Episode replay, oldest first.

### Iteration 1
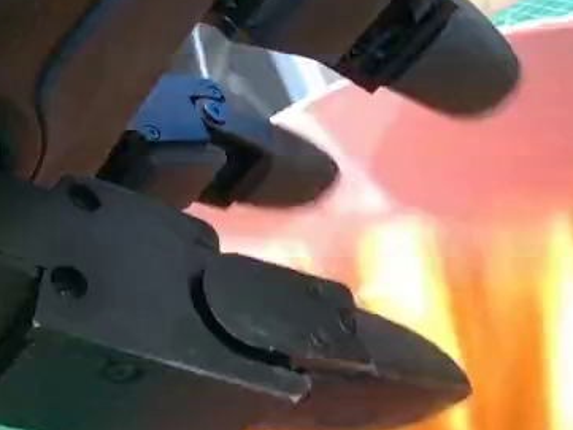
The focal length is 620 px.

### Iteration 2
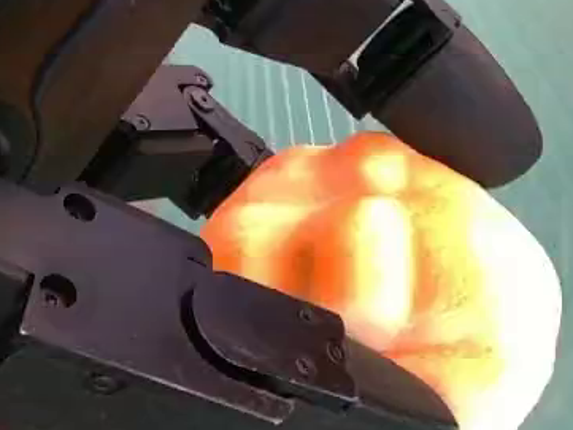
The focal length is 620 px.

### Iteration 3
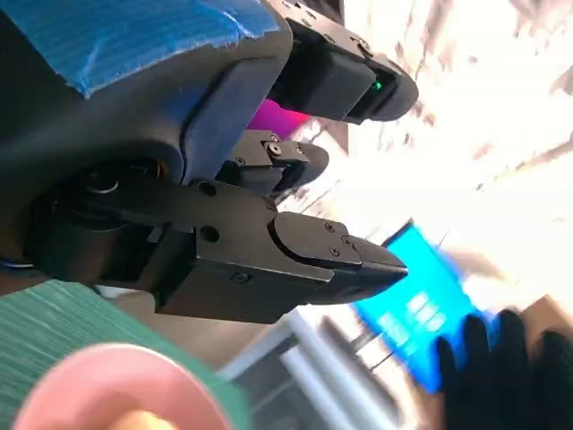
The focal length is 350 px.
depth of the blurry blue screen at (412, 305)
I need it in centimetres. 101.0 centimetres
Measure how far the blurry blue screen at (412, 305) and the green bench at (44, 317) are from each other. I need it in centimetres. 90.8 centimetres
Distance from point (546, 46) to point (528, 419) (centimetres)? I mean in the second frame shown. 18.8 centimetres
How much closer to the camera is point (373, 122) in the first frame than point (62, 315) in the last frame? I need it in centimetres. 15.7 centimetres
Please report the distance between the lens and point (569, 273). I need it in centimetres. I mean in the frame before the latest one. 22.6 centimetres
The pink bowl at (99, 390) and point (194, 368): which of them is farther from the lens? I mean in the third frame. Point (194, 368)
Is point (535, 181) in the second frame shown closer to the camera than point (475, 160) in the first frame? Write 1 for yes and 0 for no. 0
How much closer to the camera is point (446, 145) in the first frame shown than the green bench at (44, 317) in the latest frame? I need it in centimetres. 14.5 centimetres
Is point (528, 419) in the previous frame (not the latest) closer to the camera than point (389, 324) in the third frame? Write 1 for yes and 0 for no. 1
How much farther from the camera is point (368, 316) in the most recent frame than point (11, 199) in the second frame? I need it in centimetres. 95.5 centimetres
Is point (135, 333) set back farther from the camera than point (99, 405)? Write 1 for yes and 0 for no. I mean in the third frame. 1
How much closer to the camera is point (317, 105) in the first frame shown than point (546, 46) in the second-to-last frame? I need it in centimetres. 9.0 centimetres
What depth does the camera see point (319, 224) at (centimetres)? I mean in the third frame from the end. 22.2 centimetres
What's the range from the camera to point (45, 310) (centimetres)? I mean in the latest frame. 36.4 centimetres
